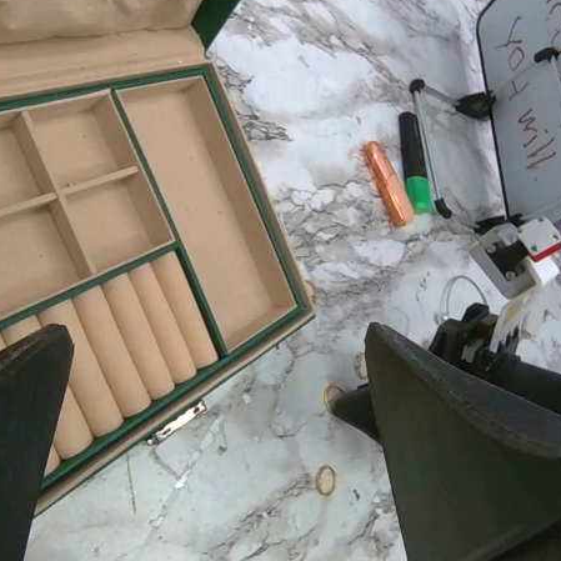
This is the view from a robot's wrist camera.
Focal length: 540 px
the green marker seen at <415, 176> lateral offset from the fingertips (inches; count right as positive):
+7
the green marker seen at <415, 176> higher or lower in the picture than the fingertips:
higher
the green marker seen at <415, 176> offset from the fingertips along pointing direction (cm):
33
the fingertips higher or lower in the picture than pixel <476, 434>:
higher
